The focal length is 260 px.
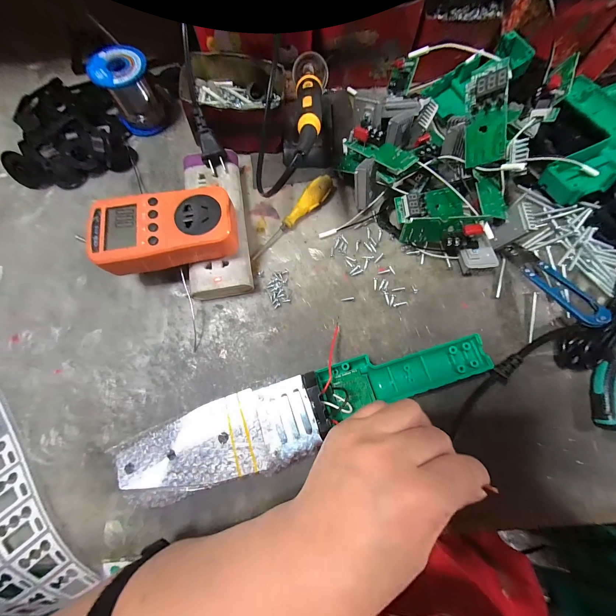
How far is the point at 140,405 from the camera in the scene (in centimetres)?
25.1

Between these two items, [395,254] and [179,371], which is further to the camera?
[395,254]

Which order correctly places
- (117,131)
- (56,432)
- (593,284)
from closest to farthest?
(56,432) < (593,284) < (117,131)

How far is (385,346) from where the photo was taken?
272mm

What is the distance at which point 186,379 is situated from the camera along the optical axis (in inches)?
10.22

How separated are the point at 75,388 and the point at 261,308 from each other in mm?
192

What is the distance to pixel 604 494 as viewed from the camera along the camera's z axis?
23.6 centimetres

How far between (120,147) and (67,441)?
0.32 m

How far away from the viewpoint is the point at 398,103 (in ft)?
1.00

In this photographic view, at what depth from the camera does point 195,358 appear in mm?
264

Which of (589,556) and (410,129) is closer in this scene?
(410,129)

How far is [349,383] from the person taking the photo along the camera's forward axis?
0.24 m

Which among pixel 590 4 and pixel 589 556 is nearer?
pixel 590 4

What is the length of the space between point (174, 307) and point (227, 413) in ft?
0.42

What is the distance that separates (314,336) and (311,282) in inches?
2.35

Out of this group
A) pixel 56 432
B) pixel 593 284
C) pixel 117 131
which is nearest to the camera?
pixel 56 432

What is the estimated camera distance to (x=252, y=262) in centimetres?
29.4

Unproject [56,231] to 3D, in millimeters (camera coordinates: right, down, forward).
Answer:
(-288, -87, 299)

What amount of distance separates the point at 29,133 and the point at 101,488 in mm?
429

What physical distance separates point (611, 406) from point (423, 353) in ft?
0.59

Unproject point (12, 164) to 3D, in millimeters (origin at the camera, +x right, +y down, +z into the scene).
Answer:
(-339, -165, 300)

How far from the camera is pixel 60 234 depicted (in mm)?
297

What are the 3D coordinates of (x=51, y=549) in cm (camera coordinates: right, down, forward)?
(-21.1, 19.8, 21.5)
